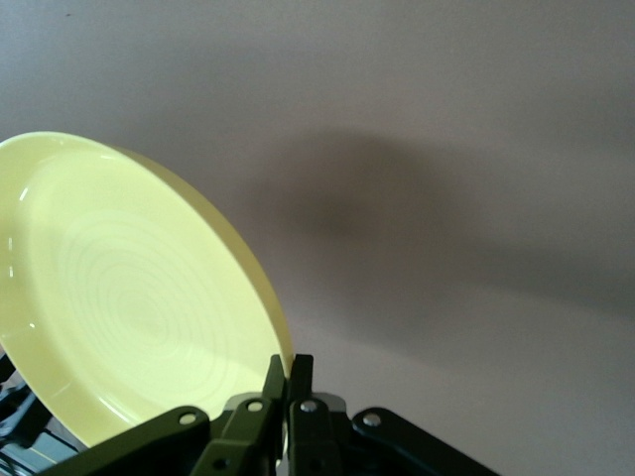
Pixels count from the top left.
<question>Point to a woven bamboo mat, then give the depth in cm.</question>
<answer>The camera can't see the woven bamboo mat from here.</answer>
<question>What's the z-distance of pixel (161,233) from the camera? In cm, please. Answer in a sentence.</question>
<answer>Its depth is about 16.5 cm.</answer>
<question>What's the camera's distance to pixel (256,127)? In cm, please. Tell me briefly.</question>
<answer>Close to 30.5 cm.</answer>
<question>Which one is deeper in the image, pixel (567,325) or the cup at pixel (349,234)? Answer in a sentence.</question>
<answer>I can't spot any cup.</answer>
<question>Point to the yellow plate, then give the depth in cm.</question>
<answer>(128,297), 19.3 cm</answer>
